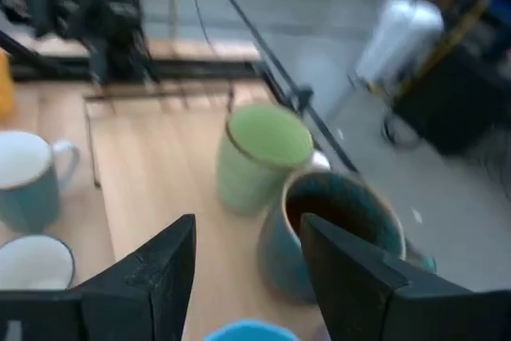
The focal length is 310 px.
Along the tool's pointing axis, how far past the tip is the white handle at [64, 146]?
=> 30.4 centimeters
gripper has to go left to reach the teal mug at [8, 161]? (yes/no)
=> yes
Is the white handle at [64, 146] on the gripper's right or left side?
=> left
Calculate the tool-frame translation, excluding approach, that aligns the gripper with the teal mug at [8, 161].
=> left by 26.6 centimeters, down by 5.9 centimeters
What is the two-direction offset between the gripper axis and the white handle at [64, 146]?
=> left by 22.6 centimeters, down by 5.6 centimeters
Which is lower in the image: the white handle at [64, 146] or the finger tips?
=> the finger tips
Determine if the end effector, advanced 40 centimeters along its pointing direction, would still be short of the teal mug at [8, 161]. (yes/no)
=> no
